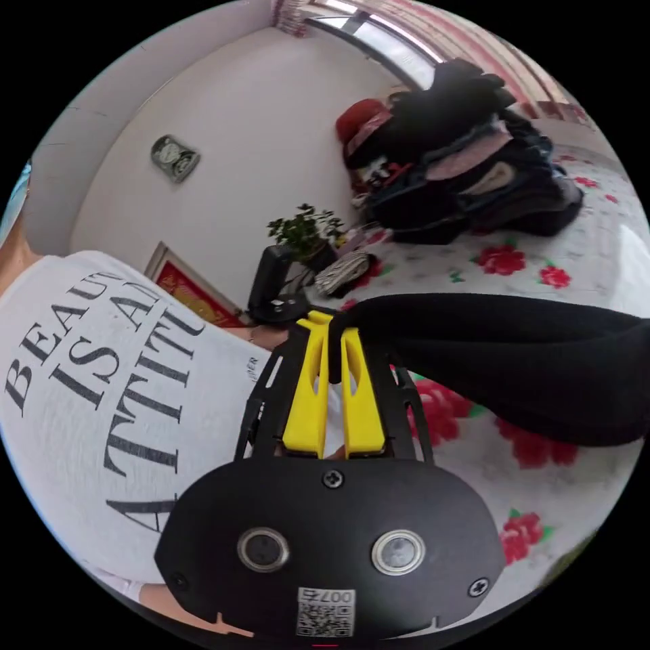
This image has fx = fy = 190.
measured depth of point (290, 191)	4.3 ft.
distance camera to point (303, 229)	3.3 ft.
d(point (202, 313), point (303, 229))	5.1 ft.
